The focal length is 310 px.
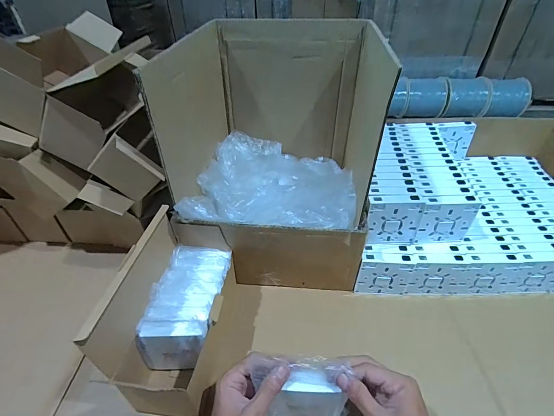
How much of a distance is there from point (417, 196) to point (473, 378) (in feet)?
0.89

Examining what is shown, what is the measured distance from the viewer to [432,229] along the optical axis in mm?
510

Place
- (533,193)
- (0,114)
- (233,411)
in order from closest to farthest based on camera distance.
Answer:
(233,411), (0,114), (533,193)

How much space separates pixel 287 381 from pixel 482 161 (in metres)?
0.67

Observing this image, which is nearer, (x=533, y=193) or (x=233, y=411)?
(x=233, y=411)

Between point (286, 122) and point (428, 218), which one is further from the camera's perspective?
point (286, 122)

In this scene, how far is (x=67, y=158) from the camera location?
533mm

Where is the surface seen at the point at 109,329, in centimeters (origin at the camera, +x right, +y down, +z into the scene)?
(-18.8, 13.6, 34.5)

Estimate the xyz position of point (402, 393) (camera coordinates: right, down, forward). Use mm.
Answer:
(131, 192, 318)

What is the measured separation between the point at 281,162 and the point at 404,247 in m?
0.30

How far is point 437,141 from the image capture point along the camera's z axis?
24.35 inches

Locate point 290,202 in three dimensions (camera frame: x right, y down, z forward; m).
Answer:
(0.022, -0.009, 0.497)

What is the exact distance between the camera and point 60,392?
0.43m

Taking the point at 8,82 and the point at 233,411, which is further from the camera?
the point at 8,82

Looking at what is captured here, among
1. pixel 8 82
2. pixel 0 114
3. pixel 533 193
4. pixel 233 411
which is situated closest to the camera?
pixel 233 411

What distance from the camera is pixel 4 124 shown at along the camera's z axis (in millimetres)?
503

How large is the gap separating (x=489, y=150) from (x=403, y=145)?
0.942ft

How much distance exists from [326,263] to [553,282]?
401 mm

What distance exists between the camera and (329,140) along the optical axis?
2.292 ft

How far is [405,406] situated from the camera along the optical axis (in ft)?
1.01

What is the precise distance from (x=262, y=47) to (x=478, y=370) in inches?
25.54

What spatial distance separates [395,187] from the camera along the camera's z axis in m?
0.51

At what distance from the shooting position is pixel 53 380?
437 mm
